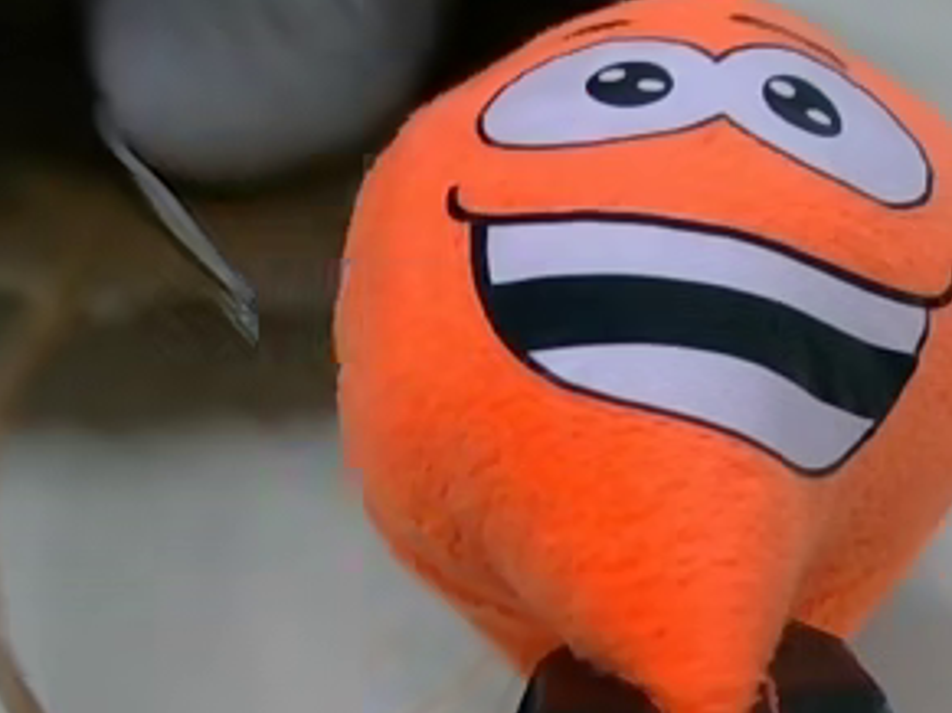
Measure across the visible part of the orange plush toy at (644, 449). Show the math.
Physical size ≈ 5.5 cm
Edge pixels: (340, 302), (902, 574)
Apparent size = √((902 - 340)² + (574 - 302)²) = 624 px
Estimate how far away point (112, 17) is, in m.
0.204
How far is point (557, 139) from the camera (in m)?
0.111
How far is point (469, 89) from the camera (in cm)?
12.3
